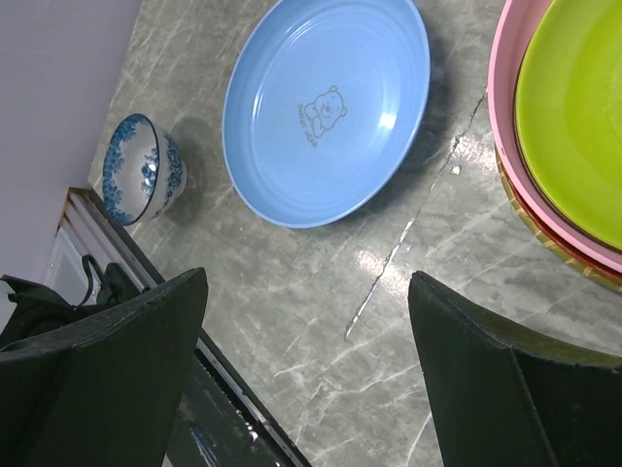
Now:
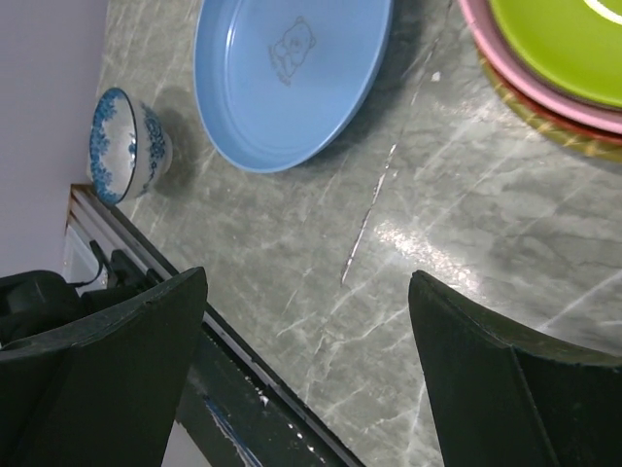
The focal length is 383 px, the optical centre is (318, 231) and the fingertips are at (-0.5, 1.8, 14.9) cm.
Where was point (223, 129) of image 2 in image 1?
[243, 171]
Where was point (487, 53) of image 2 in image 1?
[510, 175]
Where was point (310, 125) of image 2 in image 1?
[333, 187]
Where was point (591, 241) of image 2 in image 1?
[577, 341]
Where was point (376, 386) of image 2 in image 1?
[368, 439]
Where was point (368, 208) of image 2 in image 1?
[379, 274]
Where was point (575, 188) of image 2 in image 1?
[569, 293]
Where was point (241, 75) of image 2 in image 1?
[269, 124]
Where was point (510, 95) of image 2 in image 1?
[523, 210]
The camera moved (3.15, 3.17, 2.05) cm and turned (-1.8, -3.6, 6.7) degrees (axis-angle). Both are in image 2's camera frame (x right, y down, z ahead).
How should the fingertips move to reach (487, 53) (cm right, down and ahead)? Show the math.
Same point in image 1: (510, 175)
Lens distortion: small
With the camera's turn undone = (510, 175) rotated by (1.8, 3.6, -6.7) degrees = (533, 136)
Parallax in y = 136 - 53 = 83 px
Pixels from centre = 136 - 231 = -95 px
Depth = (focal length * move down - pixels from centre * move ahead) / parallax = (383 * 3.17 - (-95) * 2.05) / 83 = (1214.11 - (-194.75)) / 83 = 1408.86 / 83 = 17.0 cm
Right of the camera ~ 7.5 cm
Down from the camera ~ -8.0 cm
Offset = (right, down, depth) - fingertips = (7.5, -8.0, 17.0) - (-0.5, 1.8, 14.9) = (8.0, -9.8, 2.1) cm
Between the fingers? no
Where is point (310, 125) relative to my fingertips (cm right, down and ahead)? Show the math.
Same point in image 1: (333, 187)
Lens distortion: small
With the camera's turn undone = (333, 187) rotated by (1.8, 3.6, -6.7) degrees = (351, 172)
Parallax in y = 172 - 125 = 47 px
Pixels from centre = 172 - 231 = -59 px
Depth = (focal length * move down - pixels from centre * move ahead) / parallax = (383 * 3.17 - (-59) * 2.05) / 47 = (1214.11 - (-120.95)) / 47 = 1335.06 / 47 = 28.4 cm
Right of the camera = (x - centre x) * depth / focal length = (310 - 318) * 28.4 / 383 = -0.6 cm
Down from the camera = (y - centre y) * depth / focal length = (125 - 231) * 28.4 / 383 = -7.9 cm
Offset = (right, down, depth) - fingertips = (-0.6, -7.9, 28.4) - (-0.5, 1.8, 14.9) = (-0.1, -9.7, 13.5) cm
Between the fingers? no
